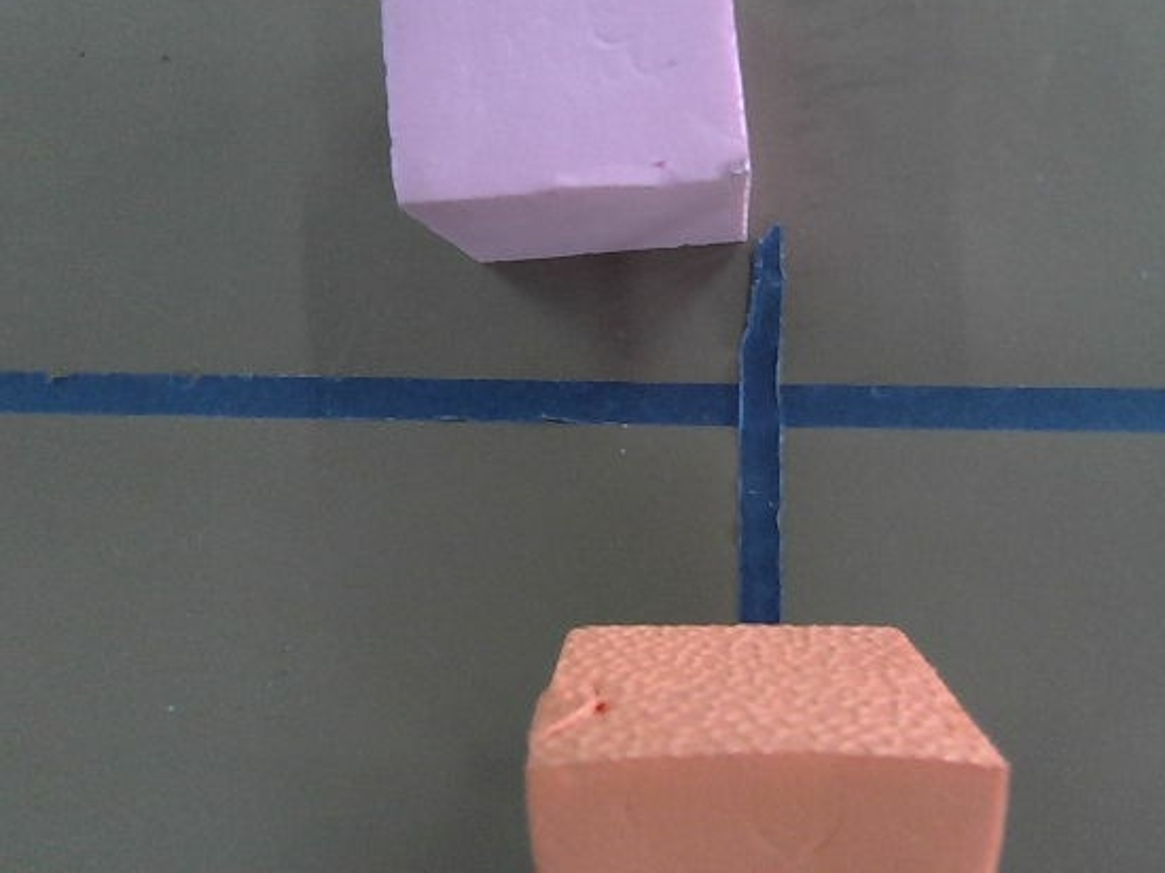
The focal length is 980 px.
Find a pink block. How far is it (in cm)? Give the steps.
Pixel: (566, 94)
Edges: (388, 71), (735, 43)
Apparent size = sqrt((735 - 388)^2 + (71 - 43)^2) = 348 px
Real size: about 6.1 cm
Depth = focal length * real size / apparent size = 980 * 6.1 / 348 = 17.2 cm
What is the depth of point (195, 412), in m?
0.23
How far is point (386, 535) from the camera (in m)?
0.23
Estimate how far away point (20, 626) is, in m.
0.23
